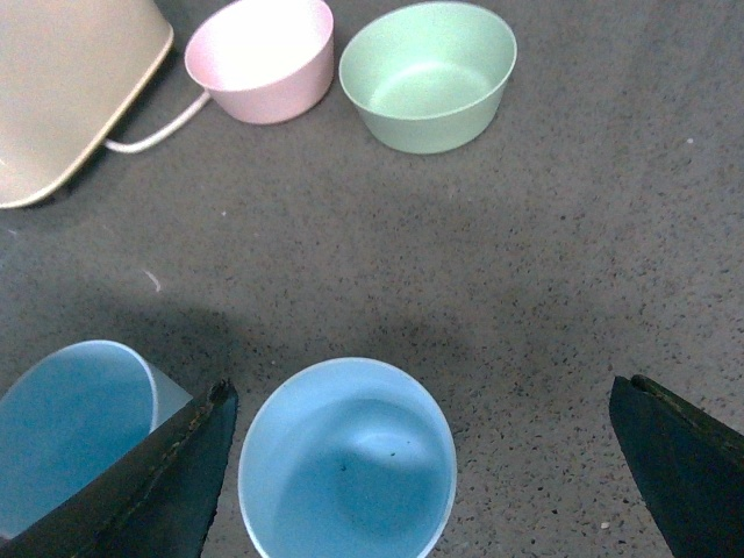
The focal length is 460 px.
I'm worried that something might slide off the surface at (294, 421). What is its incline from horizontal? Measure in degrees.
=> Approx. 87 degrees
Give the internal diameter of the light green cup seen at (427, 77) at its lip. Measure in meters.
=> Approx. 0.11 m
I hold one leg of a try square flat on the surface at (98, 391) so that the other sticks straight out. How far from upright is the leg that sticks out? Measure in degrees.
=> Approx. 75 degrees
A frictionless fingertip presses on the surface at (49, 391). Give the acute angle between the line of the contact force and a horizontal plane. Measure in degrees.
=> Approx. 13 degrees
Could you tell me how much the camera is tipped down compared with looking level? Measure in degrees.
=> Approx. 60 degrees
